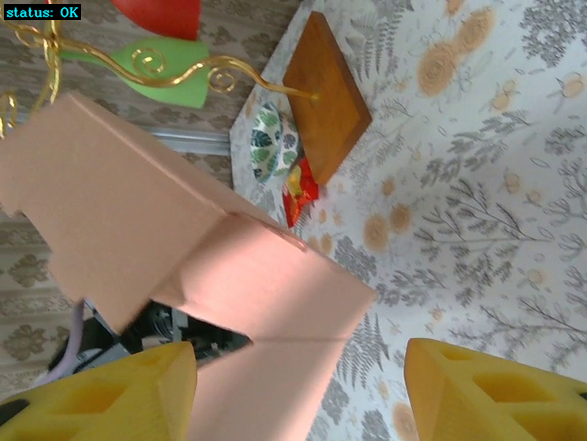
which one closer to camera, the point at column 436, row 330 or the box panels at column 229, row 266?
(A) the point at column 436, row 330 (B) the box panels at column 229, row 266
(B) the box panels at column 229, row 266

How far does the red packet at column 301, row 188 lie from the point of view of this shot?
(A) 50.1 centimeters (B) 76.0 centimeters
(A) 50.1 centimeters

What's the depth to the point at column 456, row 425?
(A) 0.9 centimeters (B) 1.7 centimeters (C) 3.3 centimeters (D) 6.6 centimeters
(D) 6.6 centimeters

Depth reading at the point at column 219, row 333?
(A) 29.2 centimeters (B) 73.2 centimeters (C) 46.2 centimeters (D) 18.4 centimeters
(A) 29.2 centimeters

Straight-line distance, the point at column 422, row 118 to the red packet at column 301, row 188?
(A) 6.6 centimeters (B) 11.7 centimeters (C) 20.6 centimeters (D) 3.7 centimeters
(C) 20.6 centimeters

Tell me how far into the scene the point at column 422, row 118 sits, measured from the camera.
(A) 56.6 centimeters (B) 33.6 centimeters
(B) 33.6 centimeters

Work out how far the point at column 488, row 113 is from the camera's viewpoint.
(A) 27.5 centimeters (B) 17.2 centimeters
(A) 27.5 centimeters

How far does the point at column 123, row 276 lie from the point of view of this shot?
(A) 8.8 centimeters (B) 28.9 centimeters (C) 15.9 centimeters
(A) 8.8 centimeters

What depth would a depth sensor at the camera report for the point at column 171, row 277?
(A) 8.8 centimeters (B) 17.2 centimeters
(A) 8.8 centimeters

